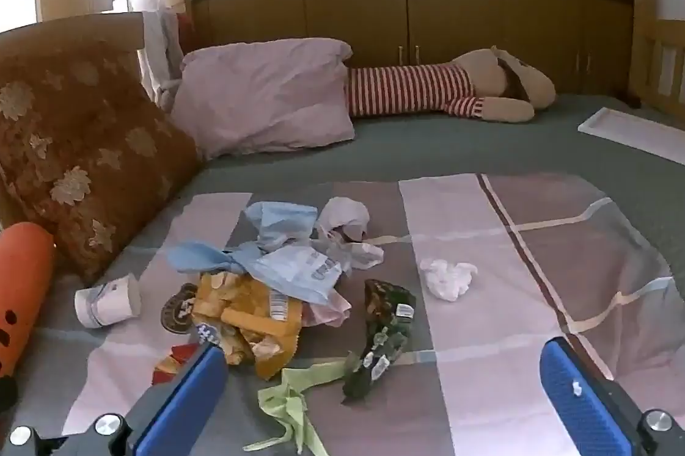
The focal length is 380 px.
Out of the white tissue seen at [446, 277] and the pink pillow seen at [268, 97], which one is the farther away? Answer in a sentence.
In this photo, of the white tissue seen at [446, 277] and the pink pillow seen at [268, 97], the more distant one is the pink pillow.
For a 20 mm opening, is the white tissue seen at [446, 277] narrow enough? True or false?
false
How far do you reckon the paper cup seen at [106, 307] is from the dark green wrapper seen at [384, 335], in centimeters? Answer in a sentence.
The actual distance between the paper cup seen at [106, 307] and the dark green wrapper seen at [384, 335] is close to 34.1 cm.
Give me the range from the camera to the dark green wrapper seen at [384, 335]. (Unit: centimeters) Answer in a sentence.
The z-distance from the camera to the dark green wrapper seen at [384, 335] is 32.3 cm.
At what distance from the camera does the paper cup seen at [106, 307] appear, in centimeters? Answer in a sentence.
Along the camera's viewing axis, the paper cup seen at [106, 307] is 36.0 cm out.
